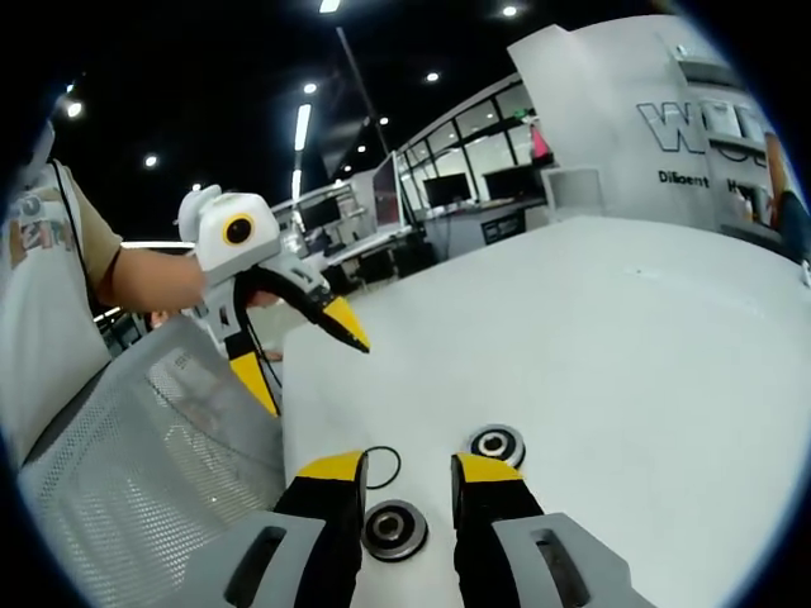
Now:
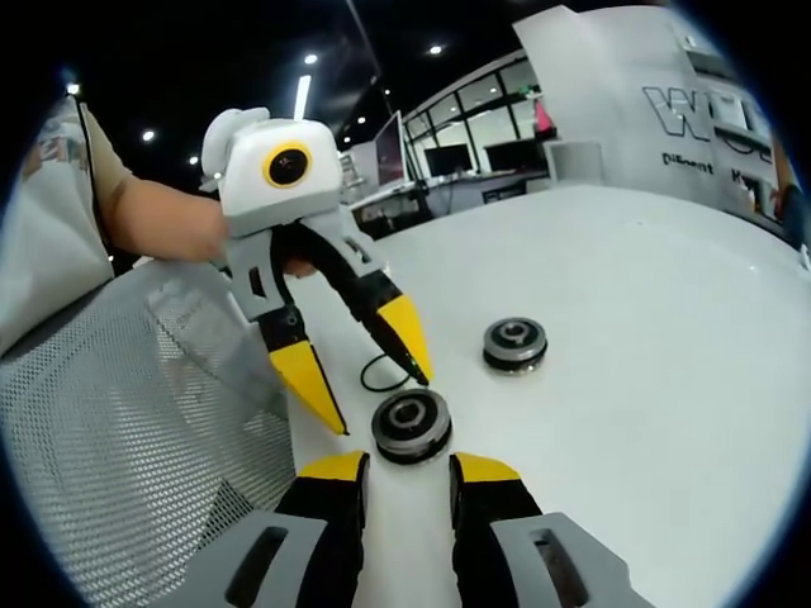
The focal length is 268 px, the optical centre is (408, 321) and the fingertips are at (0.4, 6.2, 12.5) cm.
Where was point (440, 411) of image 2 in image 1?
[417, 521]
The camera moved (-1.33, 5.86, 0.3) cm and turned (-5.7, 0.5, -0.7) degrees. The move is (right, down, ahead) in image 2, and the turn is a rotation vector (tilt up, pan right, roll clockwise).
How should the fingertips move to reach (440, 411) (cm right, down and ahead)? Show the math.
Same point in image 1: (417, 521)
Lens distortion: too large to triangulate
Depth by eye ~ 13.1 cm
Right of the camera ~ 1.6 cm
Down from the camera ~ 4.6 cm
From the fingertips = (right, down, depth) - fingertips = (1.6, 4.6, 13.1) - (0.4, 6.2, 12.5) = (1.2, -1.6, 0.6) cm
Would the fingertips close on that exact spot? maybe
